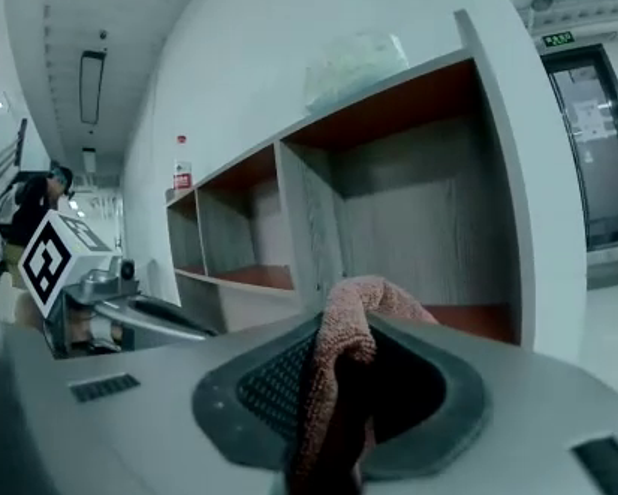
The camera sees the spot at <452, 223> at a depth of 27 cm.
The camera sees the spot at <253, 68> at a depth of 51 cm.
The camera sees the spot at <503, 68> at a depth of 17 cm.
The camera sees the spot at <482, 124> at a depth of 21 cm.
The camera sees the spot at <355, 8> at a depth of 28 cm.
